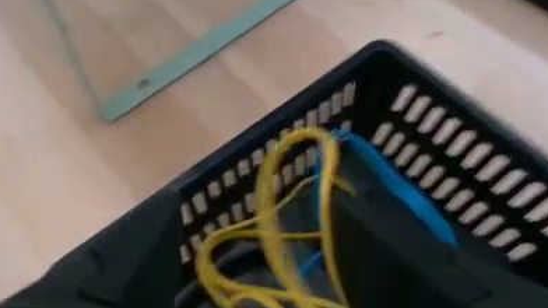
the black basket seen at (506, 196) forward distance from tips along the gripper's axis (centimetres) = 5.3
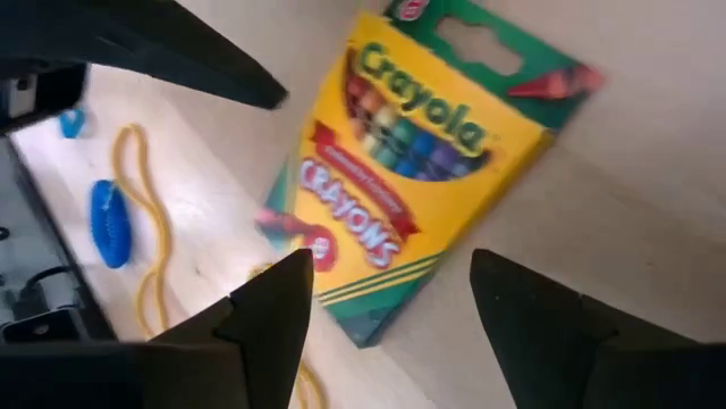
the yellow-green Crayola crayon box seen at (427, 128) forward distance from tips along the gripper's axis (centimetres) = 2.0
